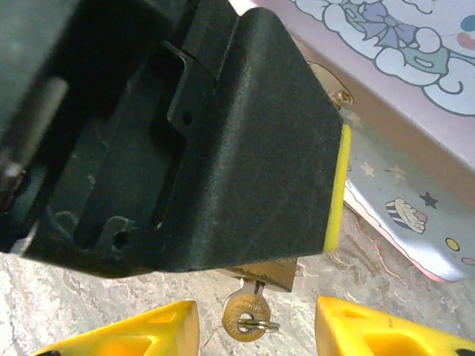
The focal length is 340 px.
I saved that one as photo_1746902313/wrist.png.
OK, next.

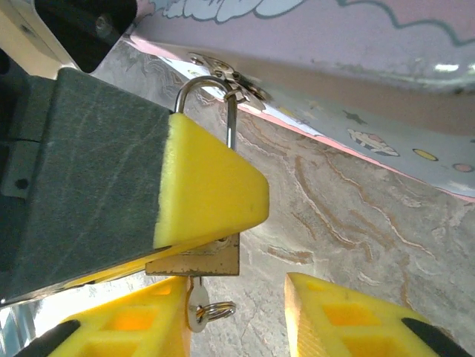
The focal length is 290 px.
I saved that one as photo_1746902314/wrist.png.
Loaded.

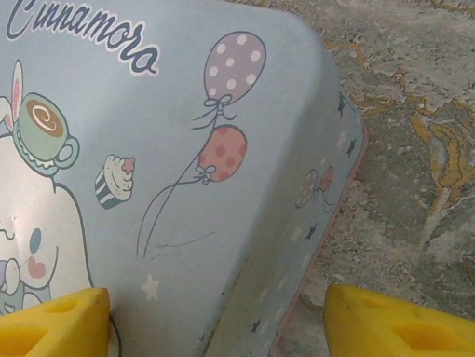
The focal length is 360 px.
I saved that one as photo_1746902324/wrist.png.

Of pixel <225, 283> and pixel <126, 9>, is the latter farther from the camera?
Yes

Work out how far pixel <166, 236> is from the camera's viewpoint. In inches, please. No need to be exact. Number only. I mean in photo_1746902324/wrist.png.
3

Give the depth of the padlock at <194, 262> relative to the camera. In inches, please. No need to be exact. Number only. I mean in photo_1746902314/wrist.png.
3

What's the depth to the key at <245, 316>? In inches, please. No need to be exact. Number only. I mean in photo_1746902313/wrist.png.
4

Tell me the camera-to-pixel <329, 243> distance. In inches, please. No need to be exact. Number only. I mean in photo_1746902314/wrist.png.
5

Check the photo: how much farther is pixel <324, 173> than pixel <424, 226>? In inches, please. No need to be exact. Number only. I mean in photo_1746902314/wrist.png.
1

